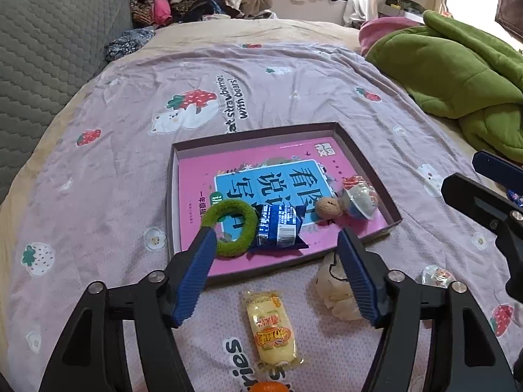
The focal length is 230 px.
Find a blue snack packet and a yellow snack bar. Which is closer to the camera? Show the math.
Blue snack packet: pixel (279, 222), depth ≈ 27.4 cm
Yellow snack bar: pixel (273, 333), depth ≈ 18.4 cm
Compare the depths: 18.4 < 27.4
Answer: yellow snack bar
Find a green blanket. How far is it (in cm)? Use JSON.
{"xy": [457, 71], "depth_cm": 45.5}
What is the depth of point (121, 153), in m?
0.360
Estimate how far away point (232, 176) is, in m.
0.350
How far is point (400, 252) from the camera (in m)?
0.275
